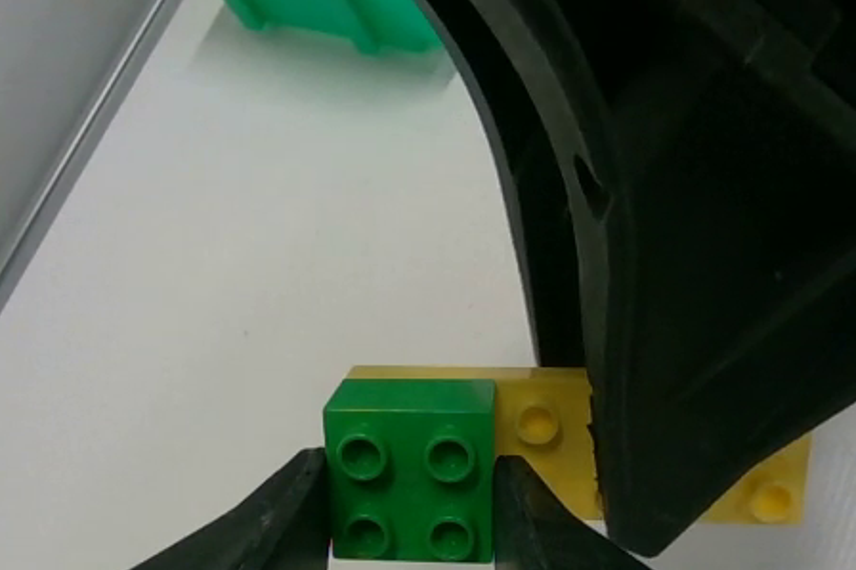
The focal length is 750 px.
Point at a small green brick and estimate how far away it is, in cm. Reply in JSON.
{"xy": [409, 440], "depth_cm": 13.5}
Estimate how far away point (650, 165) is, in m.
0.102
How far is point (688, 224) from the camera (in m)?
0.107
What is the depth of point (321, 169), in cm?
42.5
